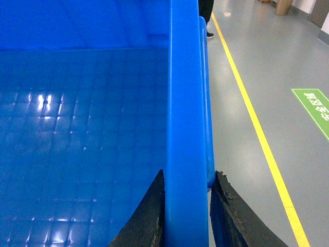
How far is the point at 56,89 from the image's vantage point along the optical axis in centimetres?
27.9

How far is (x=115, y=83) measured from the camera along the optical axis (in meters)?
0.277

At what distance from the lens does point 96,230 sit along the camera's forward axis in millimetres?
223

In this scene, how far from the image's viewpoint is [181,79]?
0.091 m

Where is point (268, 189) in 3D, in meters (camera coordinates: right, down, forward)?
(0.594, 0.364, 1.215)

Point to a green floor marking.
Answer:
(314, 108)

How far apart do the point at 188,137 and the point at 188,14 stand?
0.226 ft

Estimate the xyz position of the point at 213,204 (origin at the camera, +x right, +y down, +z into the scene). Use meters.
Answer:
(0.018, 0.031, 0.084)

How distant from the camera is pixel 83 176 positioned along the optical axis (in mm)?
234

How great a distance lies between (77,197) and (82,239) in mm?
44

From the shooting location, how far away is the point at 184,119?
0.276 ft

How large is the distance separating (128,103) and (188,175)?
0.676 ft

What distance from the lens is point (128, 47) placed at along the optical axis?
289 millimetres

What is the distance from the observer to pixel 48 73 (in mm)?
287

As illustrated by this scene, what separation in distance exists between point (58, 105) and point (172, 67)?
0.757 ft
